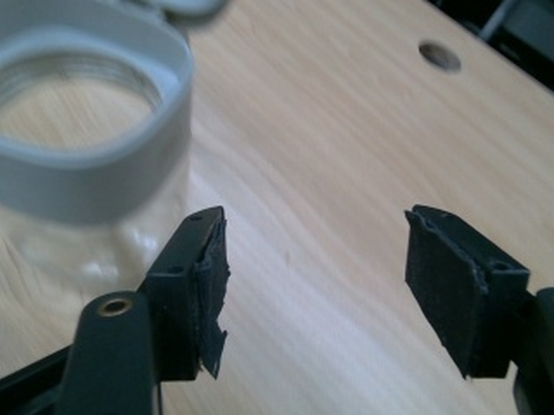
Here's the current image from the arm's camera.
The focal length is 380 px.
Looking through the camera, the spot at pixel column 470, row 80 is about 37.6 cm away.
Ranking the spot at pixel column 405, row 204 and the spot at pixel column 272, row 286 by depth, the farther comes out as the spot at pixel column 405, row 204.
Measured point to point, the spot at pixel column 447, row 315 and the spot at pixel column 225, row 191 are 17.3 cm apart.
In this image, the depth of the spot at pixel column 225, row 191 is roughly 23.6 cm.
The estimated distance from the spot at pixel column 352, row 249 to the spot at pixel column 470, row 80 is 25.8 cm.
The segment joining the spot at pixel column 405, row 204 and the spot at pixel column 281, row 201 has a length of 9.1 cm.
